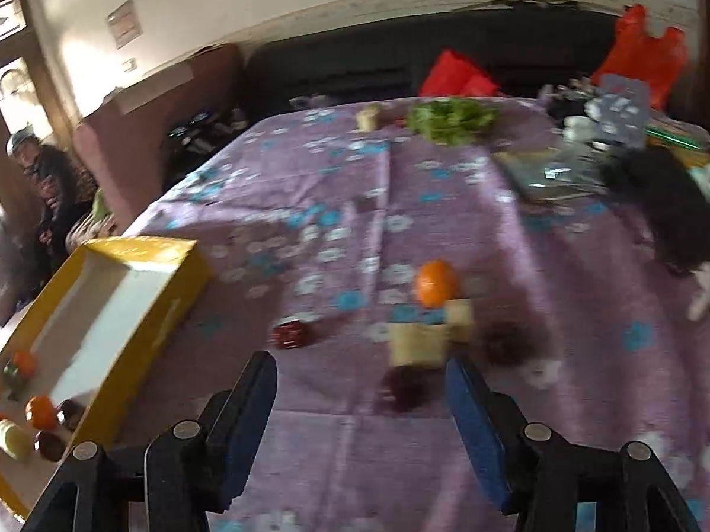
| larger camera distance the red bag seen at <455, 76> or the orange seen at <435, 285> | red bag |
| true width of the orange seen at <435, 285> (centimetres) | 3.0 |
